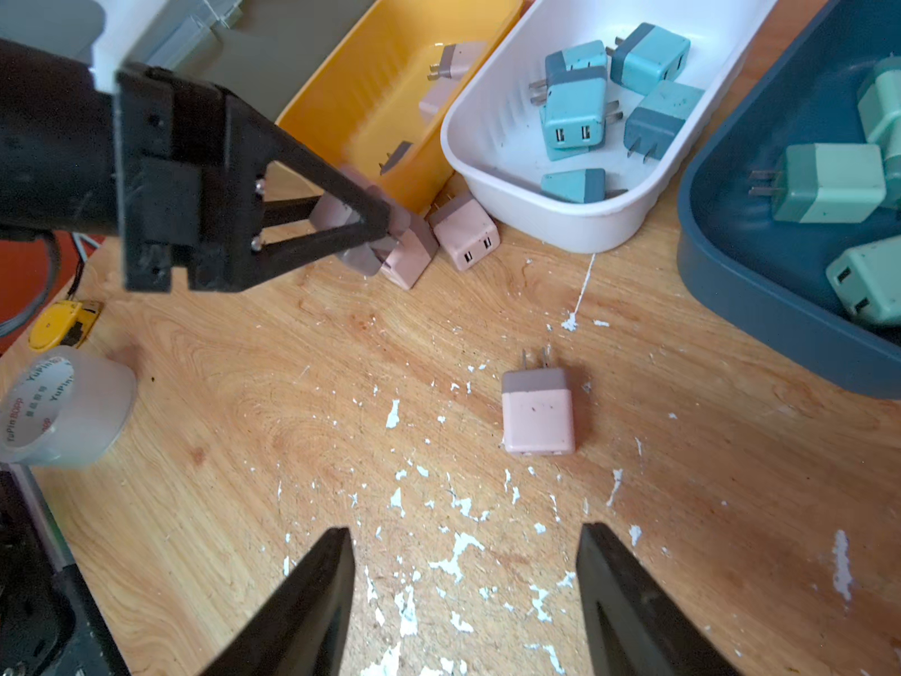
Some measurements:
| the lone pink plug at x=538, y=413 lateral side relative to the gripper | right |
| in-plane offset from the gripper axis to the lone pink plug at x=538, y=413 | 0.042 m right, 0.053 m down |
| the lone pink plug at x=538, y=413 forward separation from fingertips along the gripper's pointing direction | 0.117 m |
